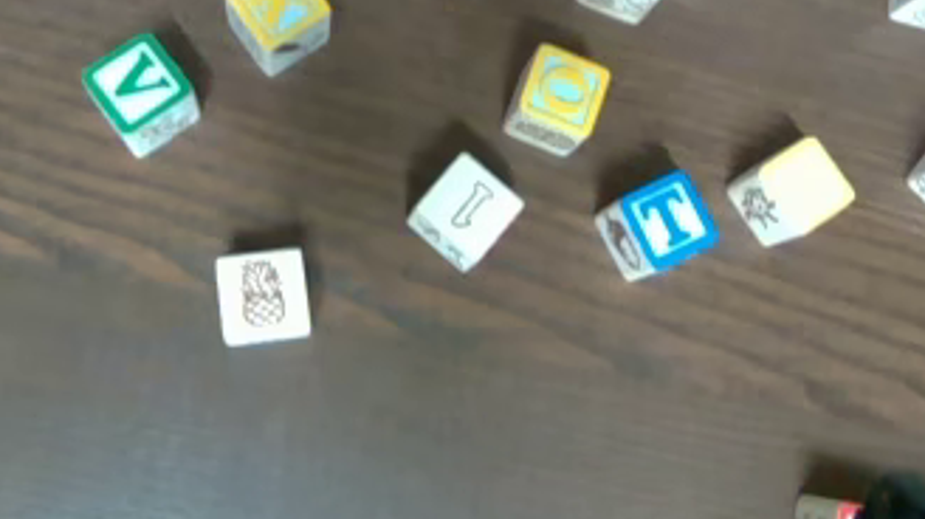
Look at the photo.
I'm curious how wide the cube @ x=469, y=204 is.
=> 2.9 cm.
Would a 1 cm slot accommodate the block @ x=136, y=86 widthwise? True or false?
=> False.
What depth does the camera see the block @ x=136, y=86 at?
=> 33.2 cm.
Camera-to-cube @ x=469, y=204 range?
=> 33.8 cm.
